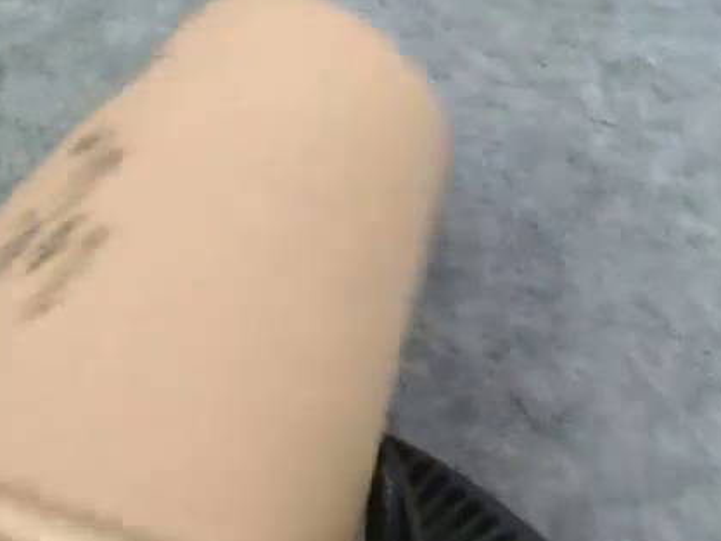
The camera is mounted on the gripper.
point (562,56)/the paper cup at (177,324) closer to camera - The paper cup at (177,324)
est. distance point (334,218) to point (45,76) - 9.3 centimeters
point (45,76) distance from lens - 16.9 centimeters
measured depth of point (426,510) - 10.2 centimeters
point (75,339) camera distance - 8.2 centimeters
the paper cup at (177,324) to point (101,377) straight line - 1.0 centimeters
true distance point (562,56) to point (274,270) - 13.6 centimeters
